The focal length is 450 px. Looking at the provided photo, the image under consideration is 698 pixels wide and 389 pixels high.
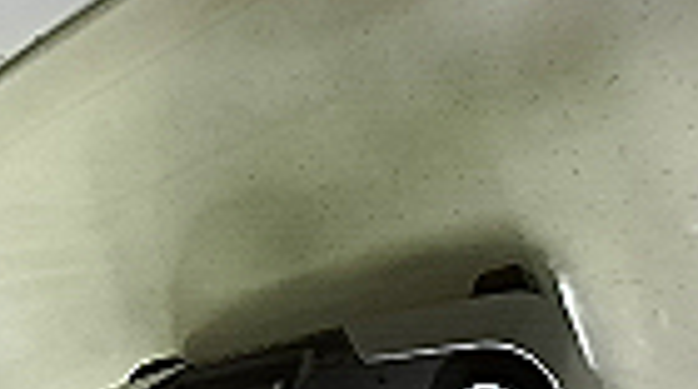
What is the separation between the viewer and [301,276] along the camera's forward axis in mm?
727

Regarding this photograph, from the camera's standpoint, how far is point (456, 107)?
2.104ft

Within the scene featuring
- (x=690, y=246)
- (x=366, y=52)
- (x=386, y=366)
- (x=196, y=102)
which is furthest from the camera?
(x=196, y=102)

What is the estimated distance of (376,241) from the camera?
0.681 metres

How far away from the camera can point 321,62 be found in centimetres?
72.2

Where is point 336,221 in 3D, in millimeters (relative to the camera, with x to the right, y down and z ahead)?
(-19, 43, 706)

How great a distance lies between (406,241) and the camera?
66.3 centimetres

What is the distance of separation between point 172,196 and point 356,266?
1.250 ft

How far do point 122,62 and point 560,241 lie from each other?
77.8cm

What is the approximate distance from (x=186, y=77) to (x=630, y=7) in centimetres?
69.4

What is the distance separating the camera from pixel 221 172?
792mm

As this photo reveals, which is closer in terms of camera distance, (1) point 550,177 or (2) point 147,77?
(1) point 550,177

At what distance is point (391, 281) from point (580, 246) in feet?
0.855

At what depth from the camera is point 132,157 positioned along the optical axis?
0.875 m

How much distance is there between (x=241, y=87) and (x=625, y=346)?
26.90 inches

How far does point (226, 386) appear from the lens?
19.69 inches

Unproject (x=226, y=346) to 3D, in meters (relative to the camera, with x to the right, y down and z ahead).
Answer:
(-0.212, 0.266, 0.778)

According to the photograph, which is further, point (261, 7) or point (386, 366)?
point (261, 7)

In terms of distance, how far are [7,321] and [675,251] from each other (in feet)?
4.217

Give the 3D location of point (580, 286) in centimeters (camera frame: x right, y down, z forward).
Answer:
(29.6, 11.8, 56.9)

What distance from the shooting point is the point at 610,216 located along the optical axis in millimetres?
562

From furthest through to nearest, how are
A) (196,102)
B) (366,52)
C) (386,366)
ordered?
(196,102), (366,52), (386,366)

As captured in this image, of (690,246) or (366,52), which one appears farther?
(366,52)
